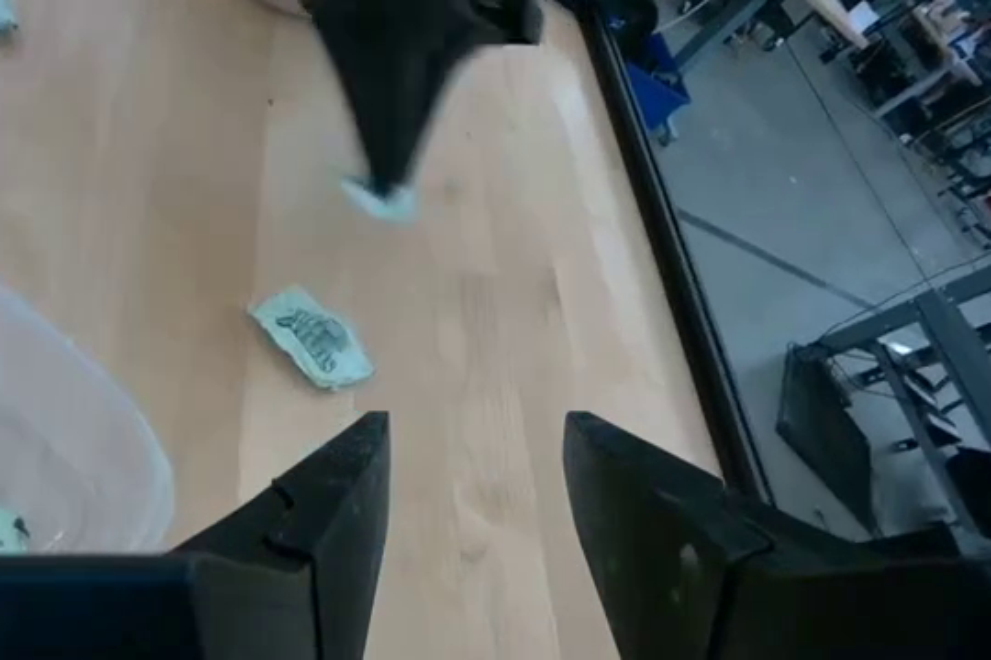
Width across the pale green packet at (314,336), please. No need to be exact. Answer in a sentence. A gripper closing on the pale green packet at (314,336) needs an opening of about 3 cm.
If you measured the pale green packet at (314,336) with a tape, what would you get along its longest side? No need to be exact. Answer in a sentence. Measured along its longest side, the pale green packet at (314,336) is about 5 cm.
